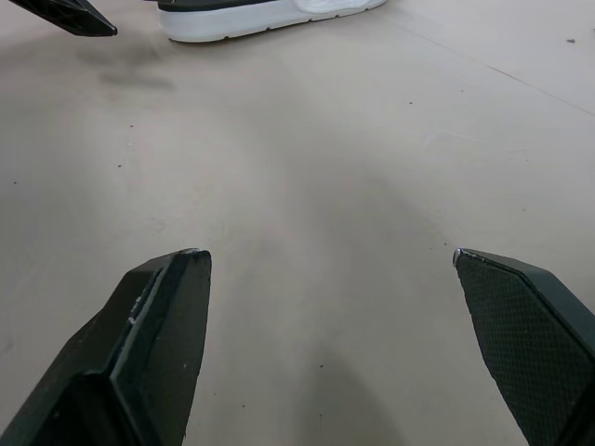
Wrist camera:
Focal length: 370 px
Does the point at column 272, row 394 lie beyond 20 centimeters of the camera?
no
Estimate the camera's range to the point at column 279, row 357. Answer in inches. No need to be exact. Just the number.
5
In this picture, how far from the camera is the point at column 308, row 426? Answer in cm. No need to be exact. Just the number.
11
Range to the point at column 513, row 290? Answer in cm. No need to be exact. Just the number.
7
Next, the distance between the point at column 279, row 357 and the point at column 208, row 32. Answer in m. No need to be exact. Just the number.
0.25
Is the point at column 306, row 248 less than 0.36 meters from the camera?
yes
